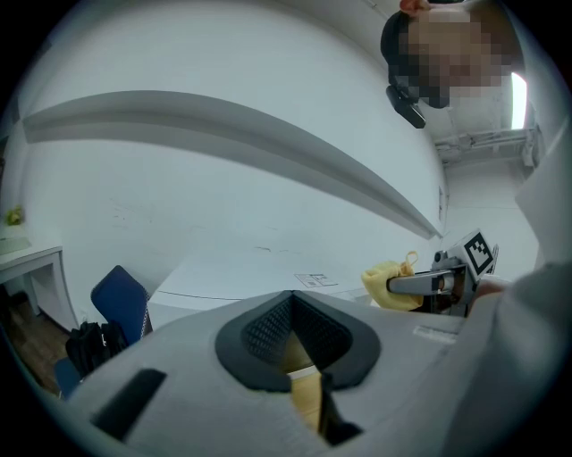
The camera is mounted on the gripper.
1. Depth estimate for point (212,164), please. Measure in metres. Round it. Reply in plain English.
From where the picture was taken, point (212,164) is about 0.50 m away.
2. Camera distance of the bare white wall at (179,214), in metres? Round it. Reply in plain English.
From the viewpoint of this photo, the bare white wall at (179,214) is 0.46 m away.
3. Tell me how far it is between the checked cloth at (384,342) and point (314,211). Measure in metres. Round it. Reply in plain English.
This image doesn't seem to have a checked cloth in it.
